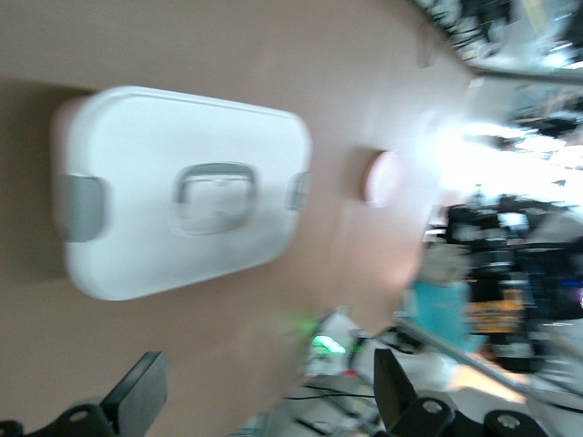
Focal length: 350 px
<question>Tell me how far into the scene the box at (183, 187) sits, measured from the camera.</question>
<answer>Roughly 414 millimeters from the viewpoint.</answer>
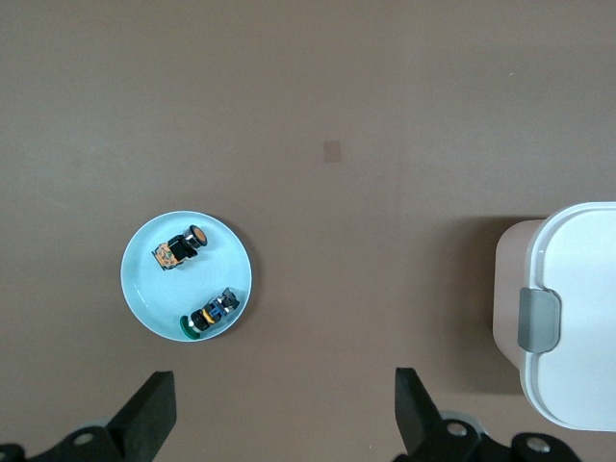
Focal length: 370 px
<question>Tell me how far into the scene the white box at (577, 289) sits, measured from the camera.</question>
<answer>Roughly 368 millimeters from the viewpoint.</answer>
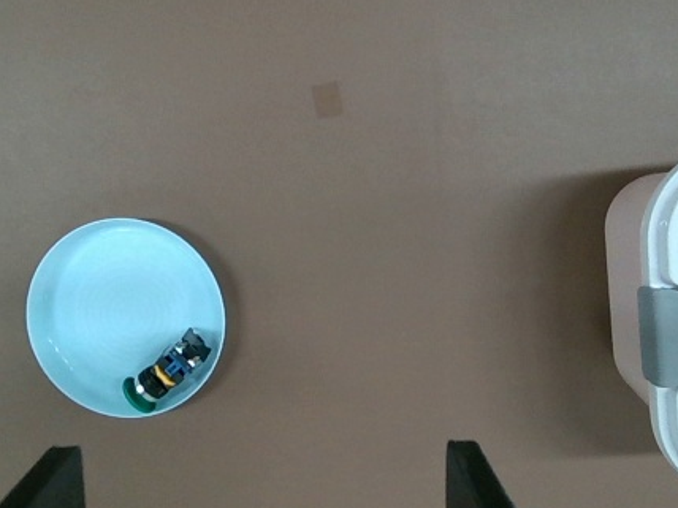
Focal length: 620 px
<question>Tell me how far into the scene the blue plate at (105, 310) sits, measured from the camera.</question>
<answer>Roughly 566 millimeters from the viewpoint.</answer>
